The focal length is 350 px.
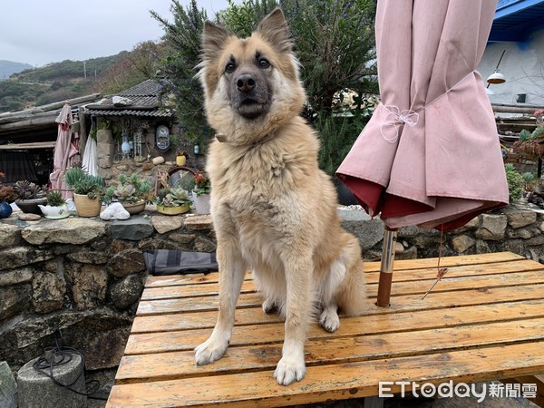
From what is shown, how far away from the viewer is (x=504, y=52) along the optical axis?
29.1 ft

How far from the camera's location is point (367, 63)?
4.39 metres

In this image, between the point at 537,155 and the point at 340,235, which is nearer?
the point at 340,235

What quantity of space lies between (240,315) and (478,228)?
2.65 meters

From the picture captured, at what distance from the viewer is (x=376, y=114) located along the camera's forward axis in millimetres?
1719

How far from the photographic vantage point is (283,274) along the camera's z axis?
1.75 metres

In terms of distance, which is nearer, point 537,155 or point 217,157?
point 217,157

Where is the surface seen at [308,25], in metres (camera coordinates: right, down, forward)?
(0.43, -2.08, 4.08)

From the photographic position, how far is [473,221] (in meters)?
3.37

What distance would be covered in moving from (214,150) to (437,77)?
1.09 meters

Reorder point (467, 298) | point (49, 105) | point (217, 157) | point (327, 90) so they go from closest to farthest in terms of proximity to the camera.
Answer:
point (217, 157)
point (467, 298)
point (327, 90)
point (49, 105)

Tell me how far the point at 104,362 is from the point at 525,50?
420 inches

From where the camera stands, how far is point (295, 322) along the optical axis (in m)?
1.57

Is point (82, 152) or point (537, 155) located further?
point (82, 152)

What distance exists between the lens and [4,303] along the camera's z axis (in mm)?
2803

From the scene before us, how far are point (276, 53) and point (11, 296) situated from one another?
9.22 feet

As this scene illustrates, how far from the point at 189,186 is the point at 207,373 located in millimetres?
2559

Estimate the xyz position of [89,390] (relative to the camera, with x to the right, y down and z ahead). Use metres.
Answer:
(-1.53, 1.56, 2.93)

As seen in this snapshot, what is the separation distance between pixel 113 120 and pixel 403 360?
8885 millimetres

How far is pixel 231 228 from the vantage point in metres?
1.65

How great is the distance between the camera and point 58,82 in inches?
1134

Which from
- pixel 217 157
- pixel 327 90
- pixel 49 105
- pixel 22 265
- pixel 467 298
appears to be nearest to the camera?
pixel 217 157

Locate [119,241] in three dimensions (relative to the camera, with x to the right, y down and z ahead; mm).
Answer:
(-1325, 326, 3035)
